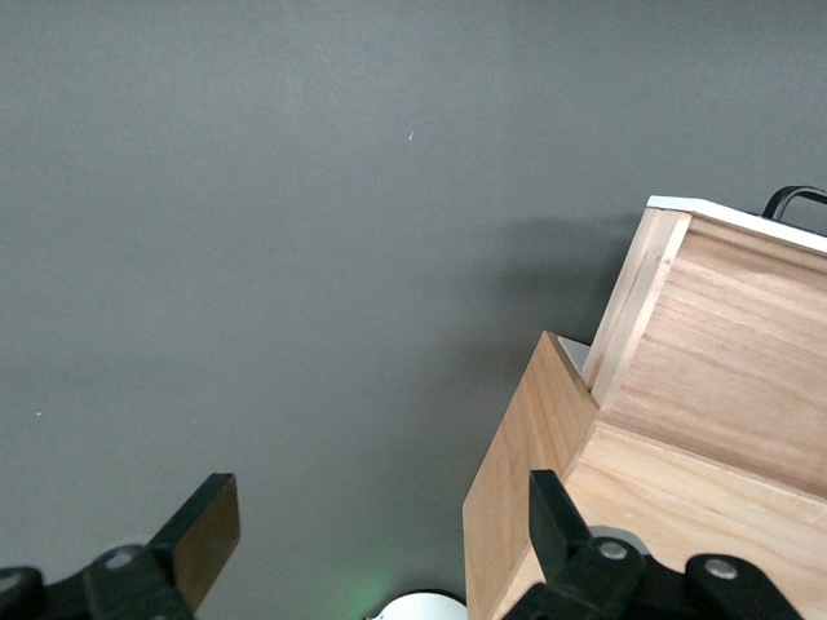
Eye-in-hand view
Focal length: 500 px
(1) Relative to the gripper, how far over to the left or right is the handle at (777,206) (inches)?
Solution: right 10.9 in
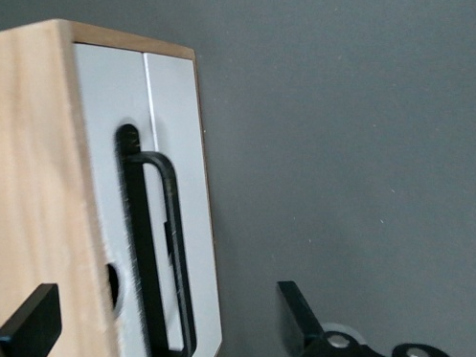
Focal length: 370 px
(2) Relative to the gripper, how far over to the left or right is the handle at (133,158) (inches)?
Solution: left 1.2 in
